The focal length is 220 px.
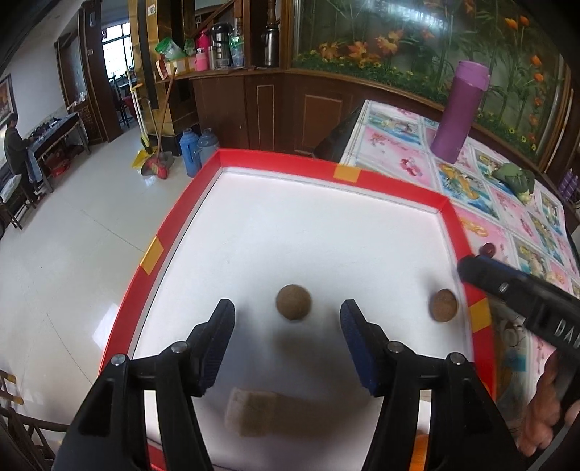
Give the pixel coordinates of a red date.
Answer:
[488, 249]

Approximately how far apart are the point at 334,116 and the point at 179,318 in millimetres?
1357

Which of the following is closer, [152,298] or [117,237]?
[152,298]

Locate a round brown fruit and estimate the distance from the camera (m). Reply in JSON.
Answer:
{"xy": [294, 307], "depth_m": 0.137}

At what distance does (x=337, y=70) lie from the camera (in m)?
0.96

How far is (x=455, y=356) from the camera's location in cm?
6.1

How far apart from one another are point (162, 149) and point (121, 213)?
2.505ft

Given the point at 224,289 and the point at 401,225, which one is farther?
the point at 401,225

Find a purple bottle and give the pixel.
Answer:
(459, 112)

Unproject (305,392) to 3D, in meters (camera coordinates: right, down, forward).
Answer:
(0.010, 0.088, 0.112)

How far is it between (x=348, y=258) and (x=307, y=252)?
0.03 metres

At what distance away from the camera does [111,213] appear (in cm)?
131.4

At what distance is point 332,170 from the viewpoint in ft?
0.70

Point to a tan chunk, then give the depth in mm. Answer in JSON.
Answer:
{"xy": [254, 413], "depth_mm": 87}

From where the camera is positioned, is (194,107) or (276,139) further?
(194,107)

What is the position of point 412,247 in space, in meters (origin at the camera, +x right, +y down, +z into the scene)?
(0.117, 0.002, 0.186)

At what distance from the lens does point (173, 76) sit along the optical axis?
1.09 m

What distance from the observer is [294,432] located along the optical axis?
9.6 centimetres

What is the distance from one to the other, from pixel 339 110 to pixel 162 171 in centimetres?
137.5

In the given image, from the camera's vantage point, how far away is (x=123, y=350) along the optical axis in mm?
102

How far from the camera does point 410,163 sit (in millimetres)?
309
